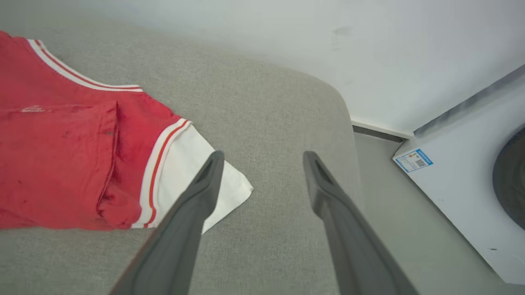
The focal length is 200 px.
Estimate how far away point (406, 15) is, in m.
0.45
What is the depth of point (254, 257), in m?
0.23
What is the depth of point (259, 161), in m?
0.29
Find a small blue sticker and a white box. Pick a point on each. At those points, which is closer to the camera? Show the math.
Small blue sticker: pixel (413, 160), depth ~ 74.8 cm
White box: pixel (459, 184), depth ~ 66.6 cm
Depths: 66.6 < 74.8
Closer: white box
